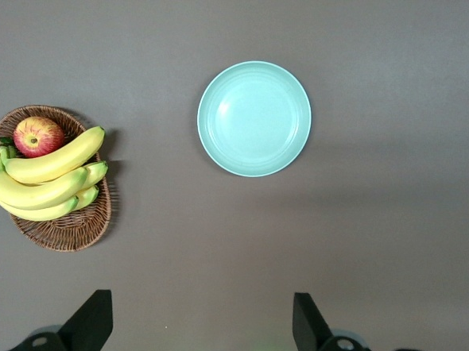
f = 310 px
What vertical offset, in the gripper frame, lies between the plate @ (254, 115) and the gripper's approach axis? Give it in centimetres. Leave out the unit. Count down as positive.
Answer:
-16.9
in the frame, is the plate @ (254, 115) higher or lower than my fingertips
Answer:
Higher
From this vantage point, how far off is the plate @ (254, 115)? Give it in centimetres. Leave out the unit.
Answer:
55.6
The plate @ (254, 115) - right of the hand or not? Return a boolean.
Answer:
True
